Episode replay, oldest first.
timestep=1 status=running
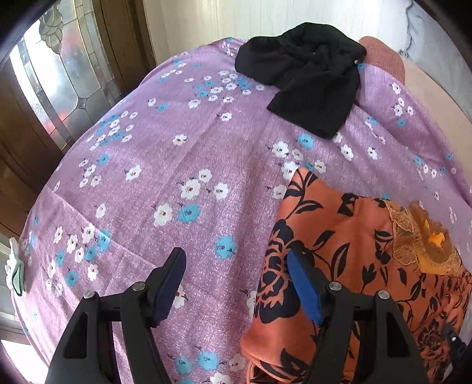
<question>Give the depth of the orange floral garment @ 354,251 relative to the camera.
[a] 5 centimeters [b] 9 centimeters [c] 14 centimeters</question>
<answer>c</answer>
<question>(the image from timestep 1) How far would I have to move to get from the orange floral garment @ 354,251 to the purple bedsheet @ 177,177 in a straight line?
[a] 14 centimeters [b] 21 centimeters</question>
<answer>b</answer>
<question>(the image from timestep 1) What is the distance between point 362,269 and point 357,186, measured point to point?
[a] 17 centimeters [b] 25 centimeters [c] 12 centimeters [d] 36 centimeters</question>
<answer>c</answer>
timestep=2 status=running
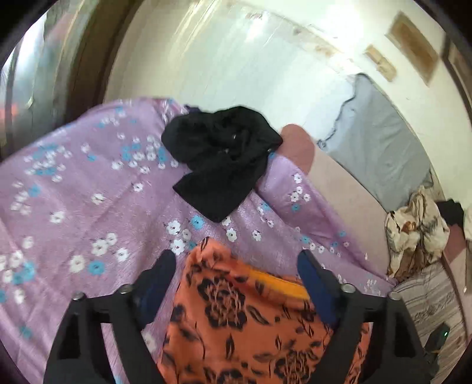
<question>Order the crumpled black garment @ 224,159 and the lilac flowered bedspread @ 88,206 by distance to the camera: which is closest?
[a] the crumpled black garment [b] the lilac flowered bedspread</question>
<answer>b</answer>
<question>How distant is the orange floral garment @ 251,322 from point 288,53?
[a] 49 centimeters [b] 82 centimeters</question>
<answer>b</answer>
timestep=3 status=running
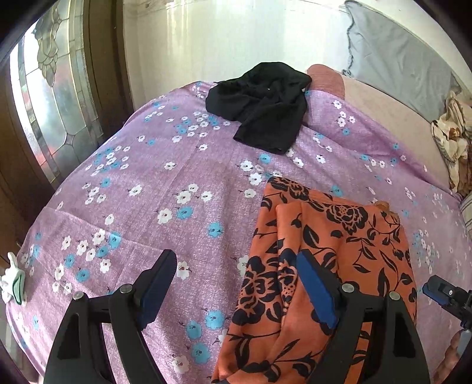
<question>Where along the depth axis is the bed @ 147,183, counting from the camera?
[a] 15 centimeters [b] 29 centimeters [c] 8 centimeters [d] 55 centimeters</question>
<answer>b</answer>
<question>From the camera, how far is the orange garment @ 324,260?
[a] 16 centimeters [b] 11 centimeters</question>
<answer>a</answer>
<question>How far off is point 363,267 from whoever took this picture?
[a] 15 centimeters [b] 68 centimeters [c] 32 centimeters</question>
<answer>a</answer>
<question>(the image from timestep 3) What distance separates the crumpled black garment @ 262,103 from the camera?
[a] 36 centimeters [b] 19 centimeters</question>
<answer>a</answer>
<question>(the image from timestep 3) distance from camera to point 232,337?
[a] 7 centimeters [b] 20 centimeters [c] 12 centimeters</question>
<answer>c</answer>
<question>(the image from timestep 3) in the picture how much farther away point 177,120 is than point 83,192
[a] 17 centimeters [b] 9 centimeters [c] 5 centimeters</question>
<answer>a</answer>
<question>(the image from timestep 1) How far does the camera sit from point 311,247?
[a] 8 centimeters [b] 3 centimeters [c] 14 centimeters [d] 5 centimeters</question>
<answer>c</answer>
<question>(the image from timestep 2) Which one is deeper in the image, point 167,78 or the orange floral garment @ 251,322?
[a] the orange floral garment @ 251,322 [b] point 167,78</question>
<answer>b</answer>
